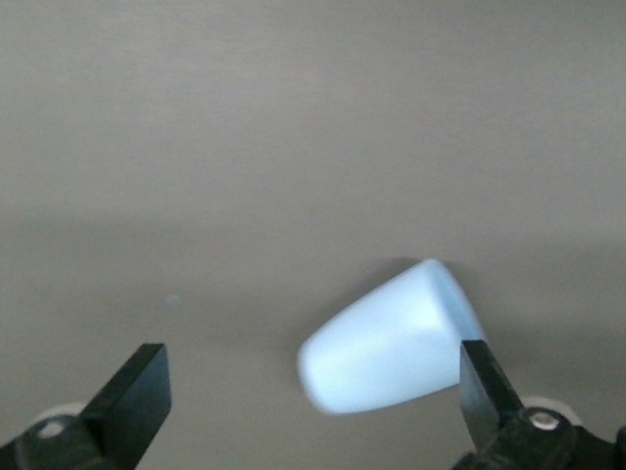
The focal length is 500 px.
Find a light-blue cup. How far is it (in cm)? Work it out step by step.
Position in the image: (389, 354)
Edges: (361, 299), (415, 397)
Span in the image = sqrt((415 - 361)^2 + (397 - 299)^2) = 112 px
Actual span ≈ 7.3 cm
Depth = focal length * actual span / span in the image = 500 * 7.3 / 112 = 32.6 cm
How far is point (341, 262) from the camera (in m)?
0.369
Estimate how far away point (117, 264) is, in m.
0.394
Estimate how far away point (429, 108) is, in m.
0.351
